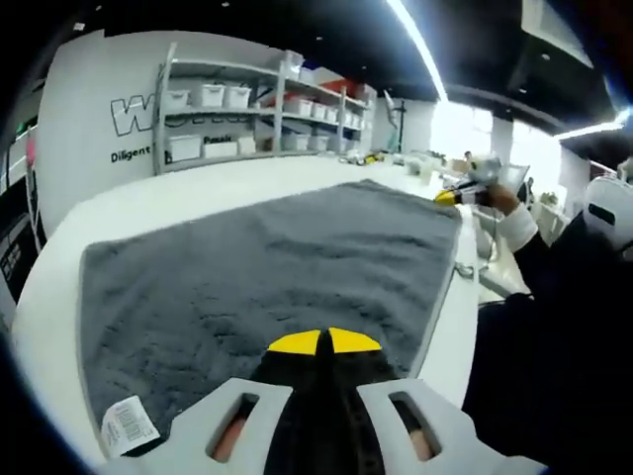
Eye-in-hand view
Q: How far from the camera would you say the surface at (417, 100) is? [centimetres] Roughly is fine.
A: 469 cm
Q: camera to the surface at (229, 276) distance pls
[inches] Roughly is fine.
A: 7 in
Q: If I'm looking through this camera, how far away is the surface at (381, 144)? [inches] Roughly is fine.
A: 220 in
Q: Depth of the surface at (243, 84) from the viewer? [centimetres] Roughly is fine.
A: 231 cm
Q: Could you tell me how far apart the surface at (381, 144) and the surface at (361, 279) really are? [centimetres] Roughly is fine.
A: 630 cm
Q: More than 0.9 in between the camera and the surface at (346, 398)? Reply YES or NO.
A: YES
